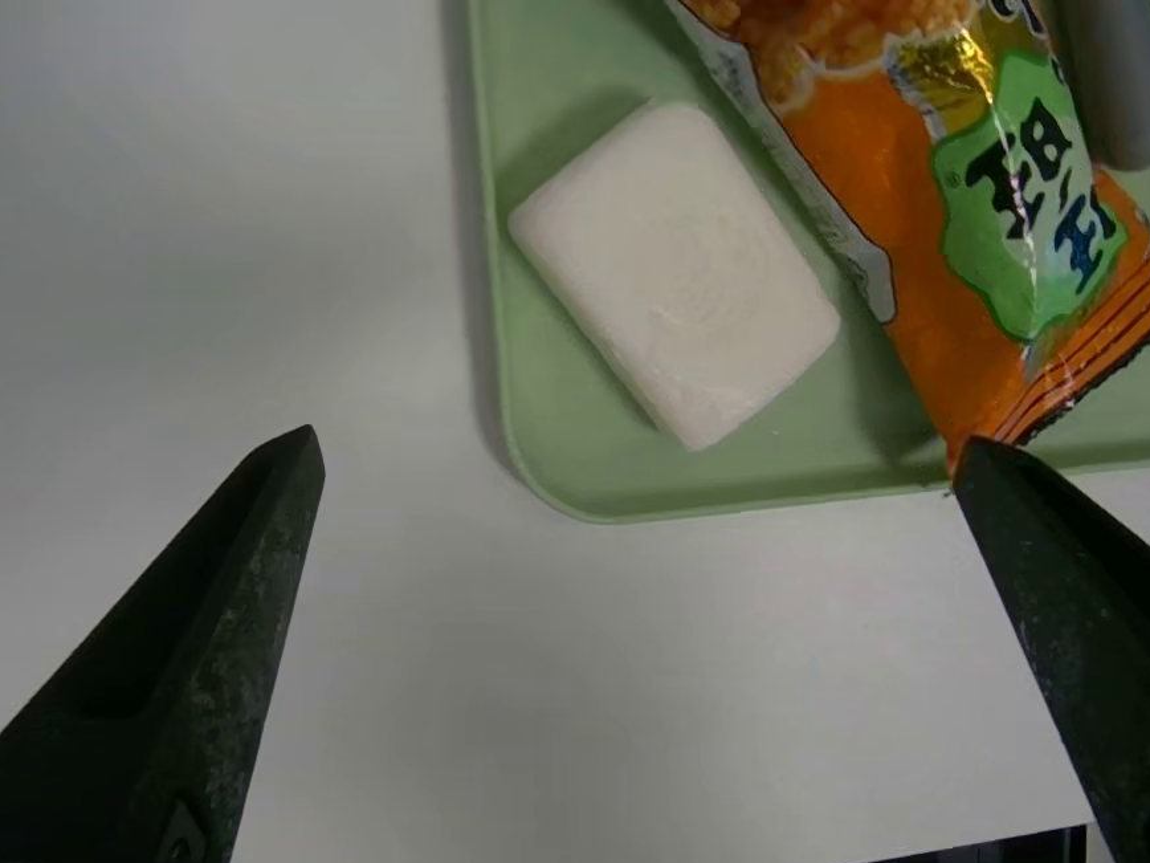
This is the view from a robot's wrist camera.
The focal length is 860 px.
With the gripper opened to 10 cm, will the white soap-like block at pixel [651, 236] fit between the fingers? yes
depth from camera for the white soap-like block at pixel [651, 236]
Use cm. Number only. 23.1
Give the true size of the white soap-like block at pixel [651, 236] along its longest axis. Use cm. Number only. 8.5
